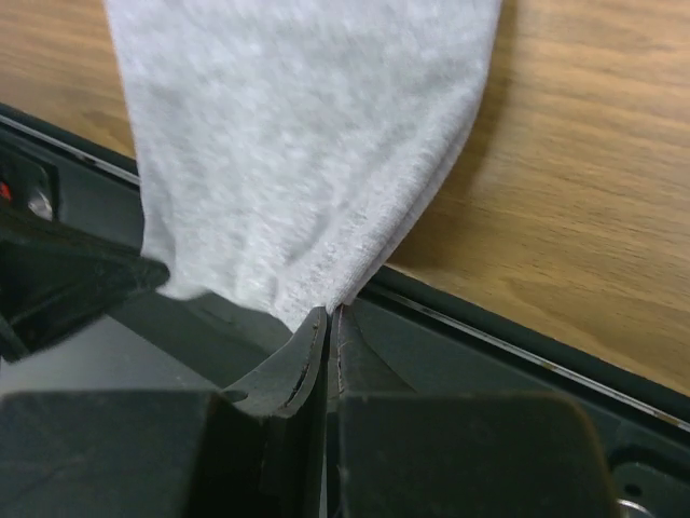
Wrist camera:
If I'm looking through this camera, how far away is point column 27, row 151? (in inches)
~13.8 inches.
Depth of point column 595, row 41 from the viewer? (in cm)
~14.4 centimeters.
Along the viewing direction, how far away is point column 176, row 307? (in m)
~0.311 meters.
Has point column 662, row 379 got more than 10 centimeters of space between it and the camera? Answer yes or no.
Yes.
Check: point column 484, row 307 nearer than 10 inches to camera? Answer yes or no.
Yes.
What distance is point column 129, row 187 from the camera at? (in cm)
~29.6 centimeters.
